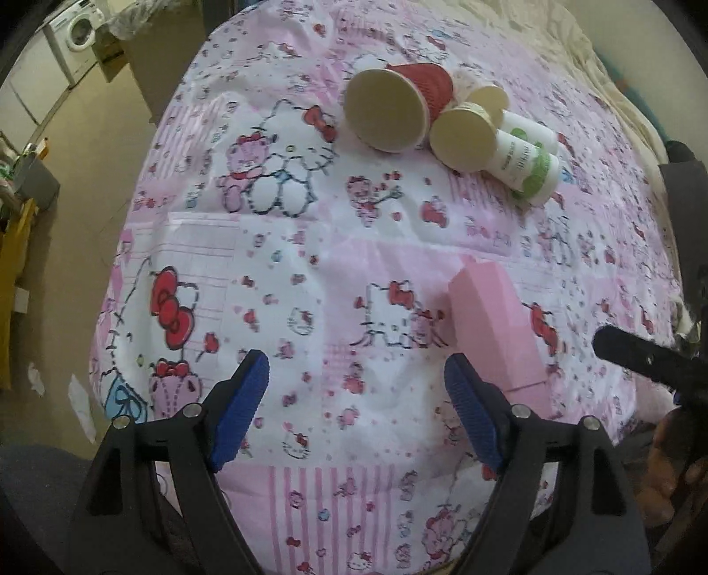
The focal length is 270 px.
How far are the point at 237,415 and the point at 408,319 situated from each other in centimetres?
15.3

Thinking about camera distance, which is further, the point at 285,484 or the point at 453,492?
the point at 453,492

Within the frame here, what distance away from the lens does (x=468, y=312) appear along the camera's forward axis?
0.187 metres

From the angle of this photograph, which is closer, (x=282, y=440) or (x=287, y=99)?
(x=282, y=440)

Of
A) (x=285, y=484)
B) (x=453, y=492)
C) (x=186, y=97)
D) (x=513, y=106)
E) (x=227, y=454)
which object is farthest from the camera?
(x=513, y=106)

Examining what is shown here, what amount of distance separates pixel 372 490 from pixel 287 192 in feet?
0.757

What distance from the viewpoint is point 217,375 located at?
15.4 cm

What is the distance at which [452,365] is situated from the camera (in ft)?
0.370

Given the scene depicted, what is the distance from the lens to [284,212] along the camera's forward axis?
0.202 meters

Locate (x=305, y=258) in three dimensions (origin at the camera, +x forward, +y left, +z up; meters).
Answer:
(0.198, 0.037, 0.018)

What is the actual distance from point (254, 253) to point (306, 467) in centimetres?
15.2

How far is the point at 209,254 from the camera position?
180mm

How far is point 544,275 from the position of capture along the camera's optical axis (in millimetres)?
255

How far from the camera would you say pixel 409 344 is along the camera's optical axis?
0.200m

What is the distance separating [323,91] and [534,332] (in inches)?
13.22

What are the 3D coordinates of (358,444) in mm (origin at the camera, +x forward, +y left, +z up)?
(158, -2, -107)

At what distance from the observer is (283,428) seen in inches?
6.01

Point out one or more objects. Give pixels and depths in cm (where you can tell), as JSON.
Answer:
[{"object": "washing machine", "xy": [75, 38]}, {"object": "Hello Kitty cloth", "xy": [309, 247], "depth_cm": 20.1}, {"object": "pink cup", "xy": [490, 332], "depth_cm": 16.5}, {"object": "red ribbed cup", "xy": [398, 106], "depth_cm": 19.7}, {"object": "beige floor", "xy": [79, 185]}]
